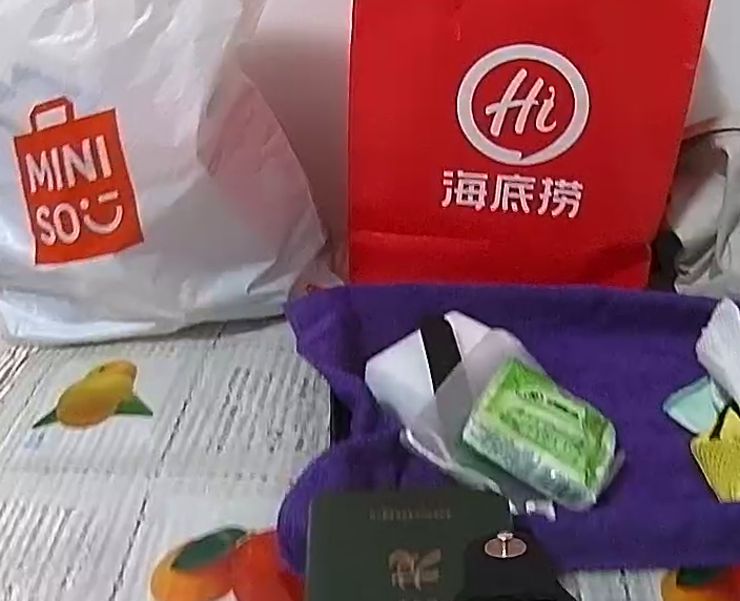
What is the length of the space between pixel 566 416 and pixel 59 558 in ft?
0.89

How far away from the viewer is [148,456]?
1.145ft

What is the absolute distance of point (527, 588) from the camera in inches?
4.54

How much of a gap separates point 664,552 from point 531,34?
32.3 centimetres

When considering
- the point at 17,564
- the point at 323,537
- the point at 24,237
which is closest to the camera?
the point at 323,537

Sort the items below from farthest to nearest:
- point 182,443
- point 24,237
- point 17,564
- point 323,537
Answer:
point 24,237 → point 182,443 → point 17,564 → point 323,537

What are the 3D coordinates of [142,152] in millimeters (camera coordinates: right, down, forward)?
(-133, -92, 355)

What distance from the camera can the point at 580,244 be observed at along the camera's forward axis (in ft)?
1.49

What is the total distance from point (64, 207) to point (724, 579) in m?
0.43

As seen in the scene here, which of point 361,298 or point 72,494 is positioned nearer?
point 72,494

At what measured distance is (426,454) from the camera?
0.30 metres

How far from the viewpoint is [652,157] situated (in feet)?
1.37

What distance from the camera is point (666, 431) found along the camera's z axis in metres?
0.35

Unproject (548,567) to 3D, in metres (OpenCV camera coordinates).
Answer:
(0.036, 0.055, 0.121)

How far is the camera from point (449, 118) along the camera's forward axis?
424mm

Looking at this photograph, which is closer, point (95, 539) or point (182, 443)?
point (95, 539)

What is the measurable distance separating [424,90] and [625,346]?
0.23 metres

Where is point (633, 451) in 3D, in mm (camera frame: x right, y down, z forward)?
(150, 83, 339)

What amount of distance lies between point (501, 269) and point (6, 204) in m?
0.36

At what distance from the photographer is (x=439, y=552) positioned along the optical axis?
0.702ft

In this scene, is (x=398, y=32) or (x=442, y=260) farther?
(x=442, y=260)

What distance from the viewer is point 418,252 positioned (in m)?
0.48

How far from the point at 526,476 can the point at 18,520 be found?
0.918ft
